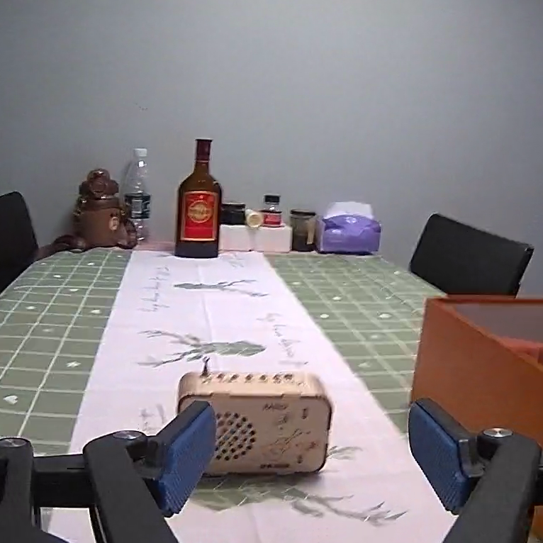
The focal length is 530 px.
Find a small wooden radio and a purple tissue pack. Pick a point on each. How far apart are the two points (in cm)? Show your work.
Small wooden radio: at (257, 422), depth ≈ 37.6 cm
Purple tissue pack: at (350, 232), depth ≈ 126.9 cm
Difference across the image ≈ 26.0 cm
Depth difference = 126.9 − 37.6 = 89.3 cm
Total distance = √(difference across the image² + depth difference²) = √(26.0² + 89.3²) = 93.0 cm
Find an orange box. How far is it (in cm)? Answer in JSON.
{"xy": [480, 378], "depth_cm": 41.5}
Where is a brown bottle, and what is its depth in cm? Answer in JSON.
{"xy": [197, 209], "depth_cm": 108.5}
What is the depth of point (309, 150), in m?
1.289
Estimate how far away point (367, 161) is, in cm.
133.6
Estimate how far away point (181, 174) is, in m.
1.221
